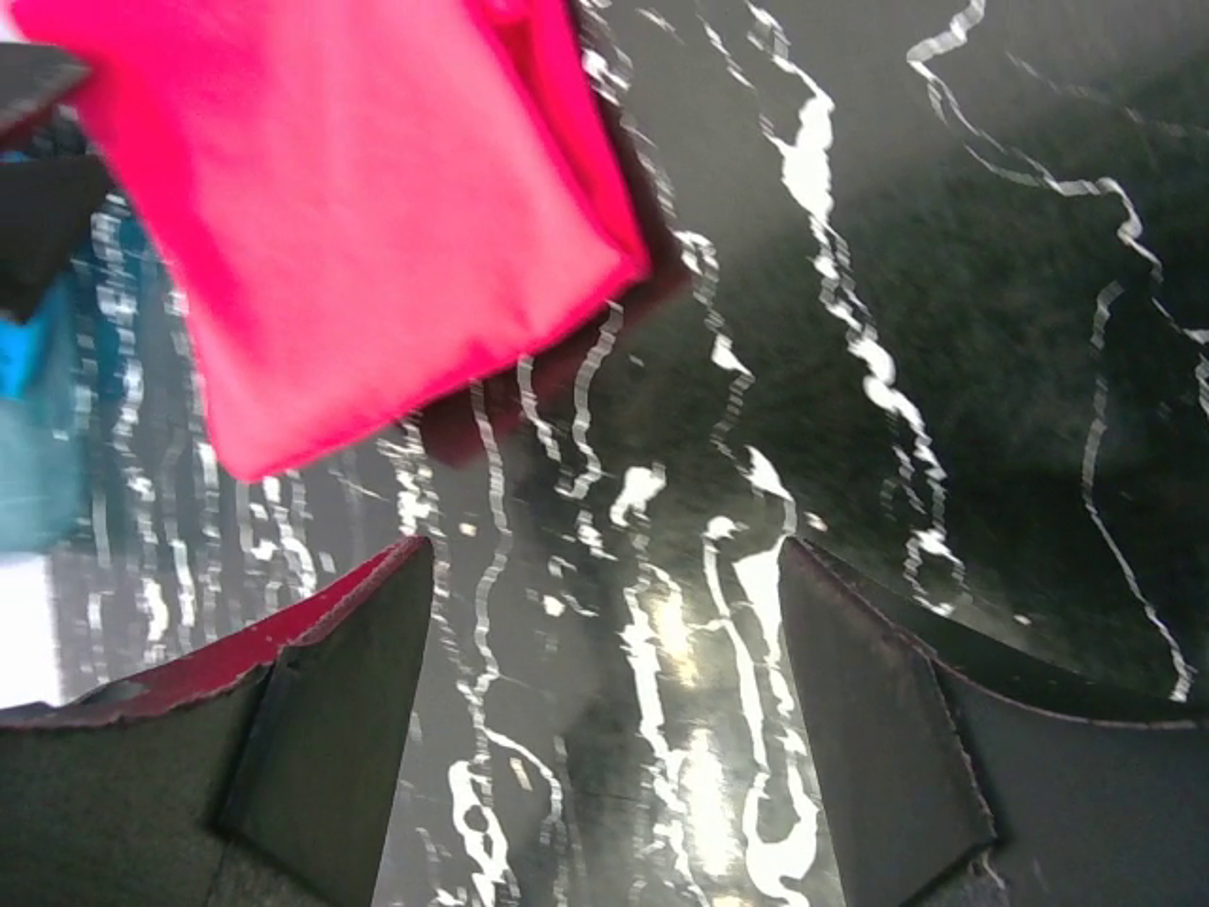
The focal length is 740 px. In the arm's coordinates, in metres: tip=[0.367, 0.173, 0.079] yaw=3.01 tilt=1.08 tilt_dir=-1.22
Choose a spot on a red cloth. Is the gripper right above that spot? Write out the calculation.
Red cloth: pixel (374, 188)
Spot straight below the gripper: (762, 537)
Offset right in the image ≈ -0.108 m
Offset up in the image ≈ 0.110 m
Image right, in the arm's axes = (cos(yaw), sin(yaw)) = (cos(3.01), sin(3.01)) = (-0.991, 0.131)
Image up, in the arm's axes = (-sin(yaw), cos(yaw)) = (-0.131, -0.991)
Move = offset right * image right + offset up * image up = -0.108 * (-0.991, 0.131) + 0.110 * (-0.131, -0.991) = (0.093, -0.123) m
Target = tip + move = (0.367, 0.173) + (0.093, -0.123) = (0.460, 0.050) m
Length of the move = sqrt(0.093^2 + (-0.123)^2) = 0.154 m
Lined up (within 0.02 m)? 0.154 >= 0.02, so no
